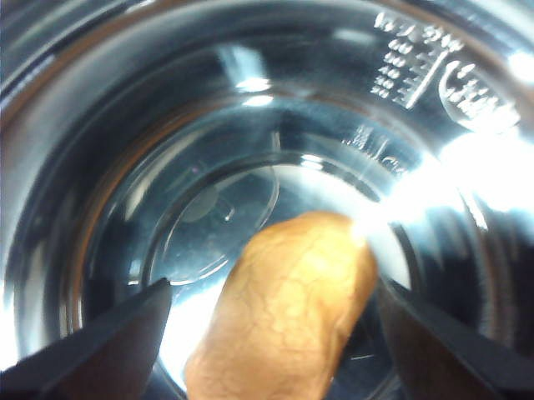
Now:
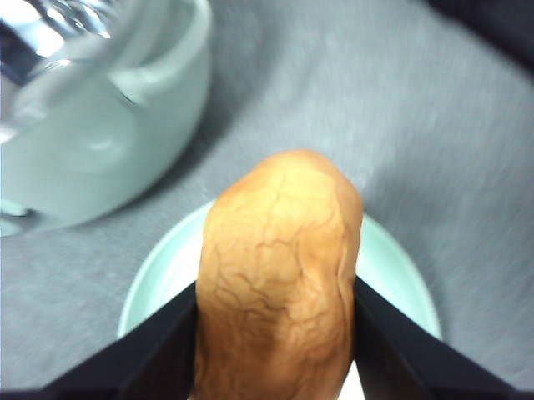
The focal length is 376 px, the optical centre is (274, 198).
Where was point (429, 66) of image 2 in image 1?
out of view
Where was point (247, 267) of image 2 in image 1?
moved
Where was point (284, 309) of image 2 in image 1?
moved
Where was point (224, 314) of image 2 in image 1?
moved
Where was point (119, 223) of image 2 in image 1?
out of view
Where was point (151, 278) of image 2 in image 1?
out of view
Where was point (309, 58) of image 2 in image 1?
out of view
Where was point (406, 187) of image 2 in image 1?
out of view
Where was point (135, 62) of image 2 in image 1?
out of view
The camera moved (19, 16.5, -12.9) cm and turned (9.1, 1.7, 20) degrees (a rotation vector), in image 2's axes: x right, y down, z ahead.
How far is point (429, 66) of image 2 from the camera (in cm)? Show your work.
Match in image 1: out of view, so can't triangulate
Estimated depth ≈ 30.5 cm
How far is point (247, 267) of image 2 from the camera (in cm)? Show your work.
Match in image 1: it moved, so can't triangulate
Estimated depth ≈ 9.2 cm
